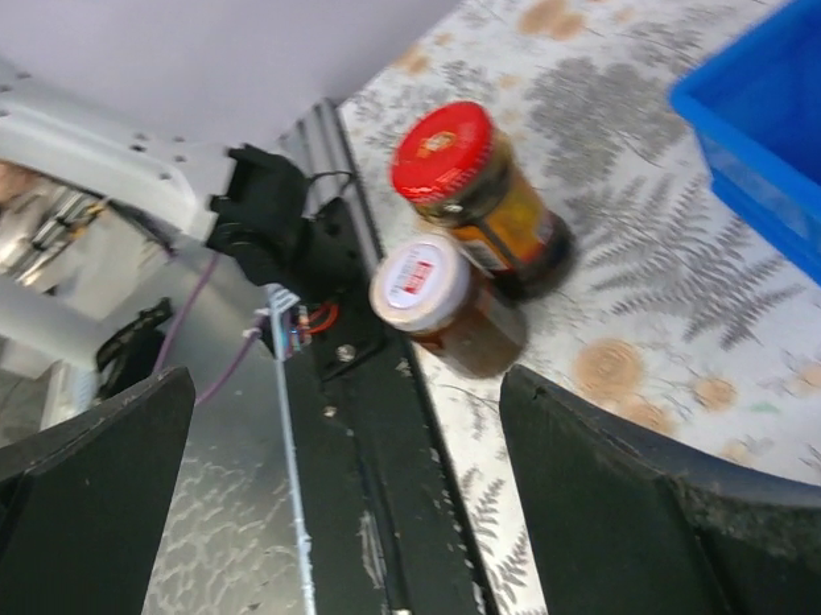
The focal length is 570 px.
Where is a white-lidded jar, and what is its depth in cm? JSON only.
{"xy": [433, 297], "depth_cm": 32.4}
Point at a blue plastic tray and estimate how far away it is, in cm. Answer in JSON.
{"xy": [791, 103], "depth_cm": 31.0}
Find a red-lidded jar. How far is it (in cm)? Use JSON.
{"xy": [459, 180], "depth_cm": 30.0}
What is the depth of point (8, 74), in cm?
38.6
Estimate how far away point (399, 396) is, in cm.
43.0
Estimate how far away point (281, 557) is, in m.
0.427
